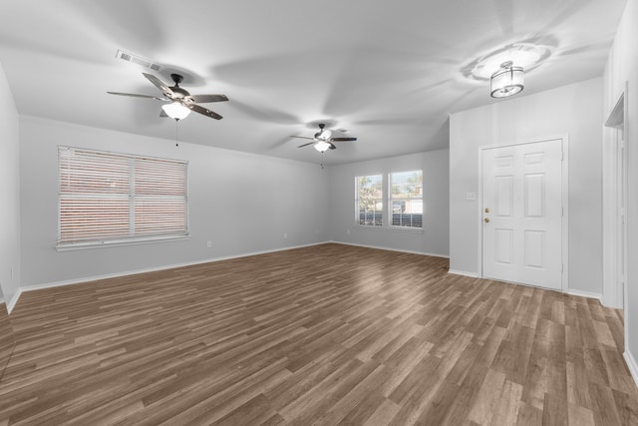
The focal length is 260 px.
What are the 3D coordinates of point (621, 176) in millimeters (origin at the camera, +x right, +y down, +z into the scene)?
(3341, -407, 2824)

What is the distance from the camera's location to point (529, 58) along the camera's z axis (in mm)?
2627

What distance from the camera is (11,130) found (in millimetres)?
3295

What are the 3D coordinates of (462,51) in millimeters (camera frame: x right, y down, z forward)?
(1370, -1546, 2449)

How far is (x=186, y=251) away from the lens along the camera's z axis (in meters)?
5.49

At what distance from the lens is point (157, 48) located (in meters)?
2.32

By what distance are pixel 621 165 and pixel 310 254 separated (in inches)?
211

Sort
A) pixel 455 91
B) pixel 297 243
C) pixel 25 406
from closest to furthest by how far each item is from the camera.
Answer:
1. pixel 25 406
2. pixel 455 91
3. pixel 297 243

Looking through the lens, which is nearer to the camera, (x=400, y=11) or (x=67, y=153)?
(x=400, y=11)

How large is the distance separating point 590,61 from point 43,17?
16.5 feet

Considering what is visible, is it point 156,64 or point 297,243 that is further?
point 297,243

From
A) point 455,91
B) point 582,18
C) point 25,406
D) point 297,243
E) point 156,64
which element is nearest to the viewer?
point 25,406

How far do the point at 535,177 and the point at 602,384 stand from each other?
9.09 ft

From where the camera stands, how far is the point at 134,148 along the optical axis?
484 centimetres

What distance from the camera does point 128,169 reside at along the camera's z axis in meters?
4.82

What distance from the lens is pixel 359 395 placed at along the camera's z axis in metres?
1.62

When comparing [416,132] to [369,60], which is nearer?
[369,60]

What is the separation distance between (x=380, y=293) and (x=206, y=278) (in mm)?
2900

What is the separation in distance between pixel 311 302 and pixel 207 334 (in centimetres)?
124

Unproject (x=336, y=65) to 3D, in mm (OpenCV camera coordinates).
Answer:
(181, -1535, 2660)

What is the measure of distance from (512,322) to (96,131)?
6658 millimetres

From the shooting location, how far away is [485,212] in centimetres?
400

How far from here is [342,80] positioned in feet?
9.73
